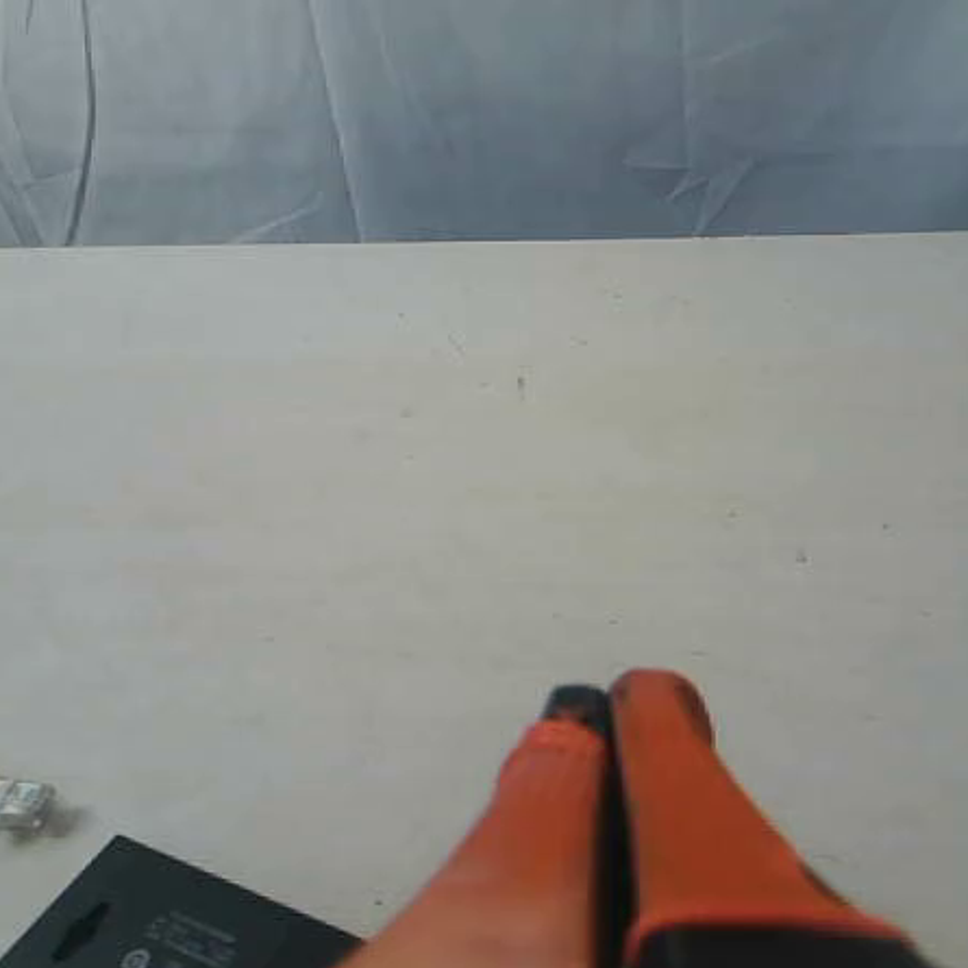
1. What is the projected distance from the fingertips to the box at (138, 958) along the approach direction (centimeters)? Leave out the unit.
11.2
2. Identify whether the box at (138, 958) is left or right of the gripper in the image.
left
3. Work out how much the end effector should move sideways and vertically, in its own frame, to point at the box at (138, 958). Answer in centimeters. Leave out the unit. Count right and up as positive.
(-11.7, -13.4)
